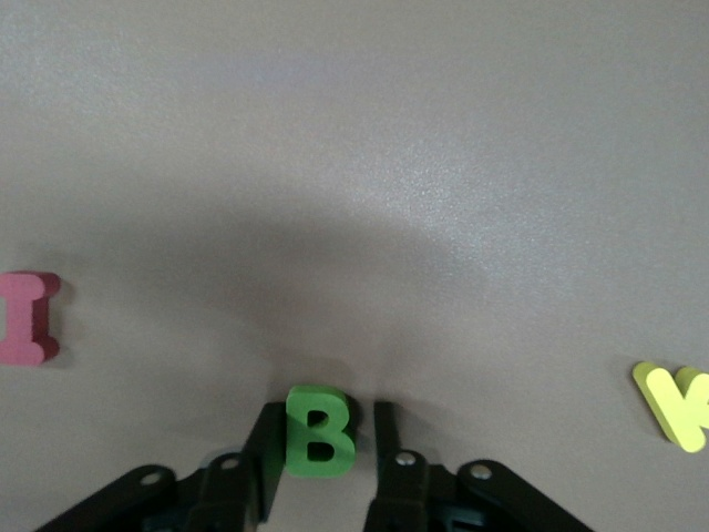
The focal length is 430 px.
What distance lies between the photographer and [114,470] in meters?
0.157

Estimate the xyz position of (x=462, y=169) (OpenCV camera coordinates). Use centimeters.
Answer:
(3.6, -3.4, 14.7)

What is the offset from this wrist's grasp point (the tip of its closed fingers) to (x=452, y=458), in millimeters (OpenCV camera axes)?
(46, 10, -8)

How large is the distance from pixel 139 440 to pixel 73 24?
14.7 cm

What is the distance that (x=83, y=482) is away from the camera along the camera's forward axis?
157mm

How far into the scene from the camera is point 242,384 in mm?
154

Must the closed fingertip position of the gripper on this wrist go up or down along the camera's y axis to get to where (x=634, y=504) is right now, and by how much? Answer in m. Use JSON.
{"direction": "down", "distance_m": 0.028}

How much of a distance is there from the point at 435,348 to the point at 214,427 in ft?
0.279

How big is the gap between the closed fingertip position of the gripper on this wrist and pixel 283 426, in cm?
2.1

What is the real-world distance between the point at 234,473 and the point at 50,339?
0.091 meters

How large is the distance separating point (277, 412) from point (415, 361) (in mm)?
52

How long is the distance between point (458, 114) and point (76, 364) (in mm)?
161

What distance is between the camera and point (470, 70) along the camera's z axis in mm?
144

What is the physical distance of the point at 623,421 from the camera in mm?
154

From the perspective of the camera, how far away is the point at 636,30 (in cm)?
14.3

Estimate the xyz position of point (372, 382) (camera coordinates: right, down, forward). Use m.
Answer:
(0.006, 0.041, 0.154)

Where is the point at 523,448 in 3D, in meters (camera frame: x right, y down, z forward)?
(0.061, 0.066, 0.155)

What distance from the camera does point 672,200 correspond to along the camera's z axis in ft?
0.485

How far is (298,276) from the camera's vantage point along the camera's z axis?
0.150 meters

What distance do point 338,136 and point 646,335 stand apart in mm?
130

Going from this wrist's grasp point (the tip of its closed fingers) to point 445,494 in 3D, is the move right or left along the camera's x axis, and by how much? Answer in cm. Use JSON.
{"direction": "right", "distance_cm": 3.4}

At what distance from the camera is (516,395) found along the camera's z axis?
6.05 inches
